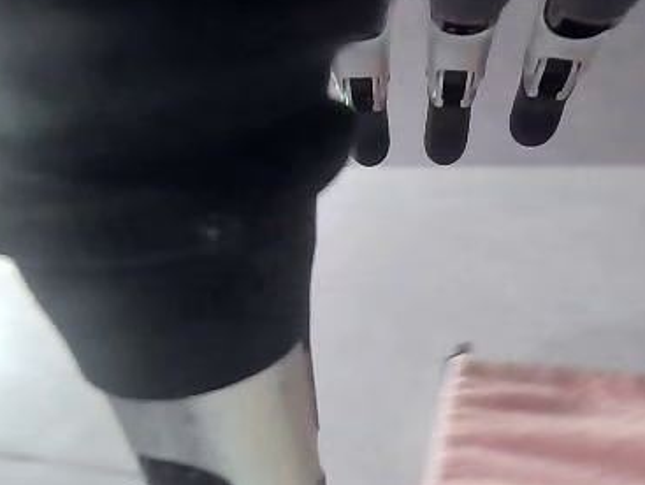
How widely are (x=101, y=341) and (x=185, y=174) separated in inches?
0.87

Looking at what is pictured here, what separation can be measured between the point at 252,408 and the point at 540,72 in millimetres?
124

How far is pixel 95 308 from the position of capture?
0.194 feet

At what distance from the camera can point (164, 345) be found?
62 millimetres

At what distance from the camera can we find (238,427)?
0.065 meters

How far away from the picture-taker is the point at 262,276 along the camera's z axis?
0.204ft

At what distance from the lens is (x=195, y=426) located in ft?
0.210

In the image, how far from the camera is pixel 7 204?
0.175 ft

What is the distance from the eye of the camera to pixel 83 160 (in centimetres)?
5.2

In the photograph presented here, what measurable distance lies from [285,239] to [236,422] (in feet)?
0.078

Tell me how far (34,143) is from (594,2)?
93 mm

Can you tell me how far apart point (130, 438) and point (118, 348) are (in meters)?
0.015

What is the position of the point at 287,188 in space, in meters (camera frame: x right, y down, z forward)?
(-0.004, -0.006, 0.059)

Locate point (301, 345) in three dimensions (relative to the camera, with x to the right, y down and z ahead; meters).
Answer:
(-0.003, 0.014, 0.070)

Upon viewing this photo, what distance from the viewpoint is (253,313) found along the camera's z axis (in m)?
0.063

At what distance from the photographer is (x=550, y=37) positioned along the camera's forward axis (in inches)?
5.03

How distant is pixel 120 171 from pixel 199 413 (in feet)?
0.097

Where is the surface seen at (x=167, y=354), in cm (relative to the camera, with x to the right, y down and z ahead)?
(-1.8, 1.3, 6.2)
